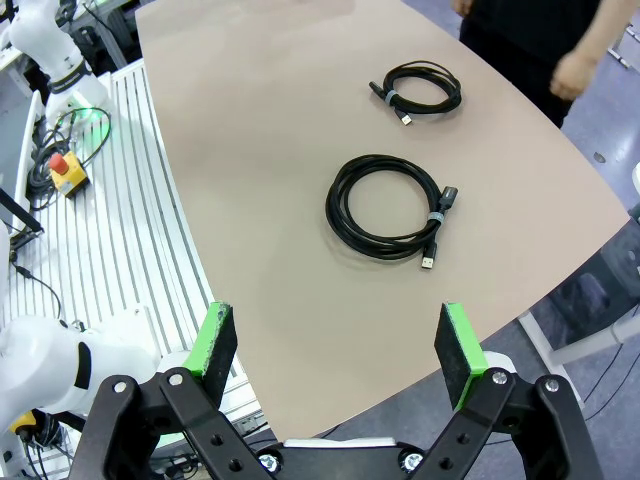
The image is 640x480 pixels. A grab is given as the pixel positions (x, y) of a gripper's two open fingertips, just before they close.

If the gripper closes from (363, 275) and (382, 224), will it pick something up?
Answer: Yes

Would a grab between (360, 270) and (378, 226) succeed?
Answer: Yes

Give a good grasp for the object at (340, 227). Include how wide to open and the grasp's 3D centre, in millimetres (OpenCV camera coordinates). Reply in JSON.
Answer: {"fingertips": [[419, 218], [448, 228]], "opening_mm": 39, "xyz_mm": [140, -31, 435]}

